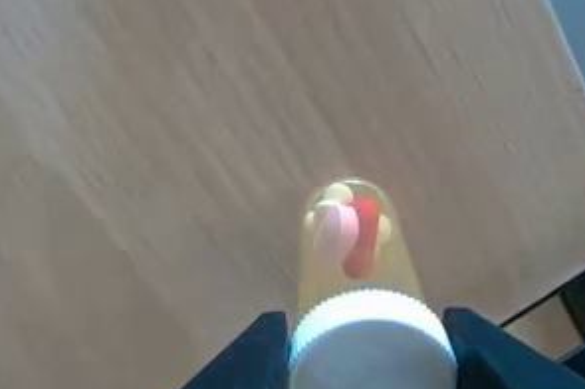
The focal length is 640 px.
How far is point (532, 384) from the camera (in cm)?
7.6
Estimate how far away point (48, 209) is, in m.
0.142
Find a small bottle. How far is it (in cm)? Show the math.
Location: (369, 362)
Endpoints: (300, 317), (437, 317)
Size in the image = 437 - 300 = 137 px
Physical size: about 1.9 cm
Depth = focal length * physical size / size in the image = 640 * 1.9 / 137 = 8.9 cm
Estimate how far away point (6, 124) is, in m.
0.136
